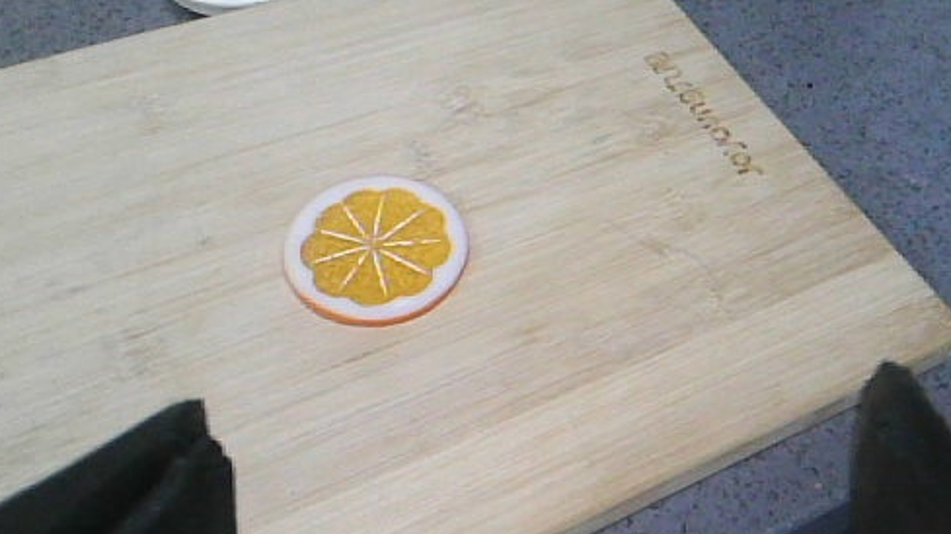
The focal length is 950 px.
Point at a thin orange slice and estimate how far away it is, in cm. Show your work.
Location: (377, 252)
Endpoints: (285, 250), (466, 250)
Span in the image = 466 - 285 = 181 px
Physical span ≈ 5.6 cm
Depth = focal length · physical span / span in the image = 950 · 5.6 / 181 = 29.4 cm
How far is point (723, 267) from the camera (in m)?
0.31
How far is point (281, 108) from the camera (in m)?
0.34
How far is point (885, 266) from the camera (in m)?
0.32
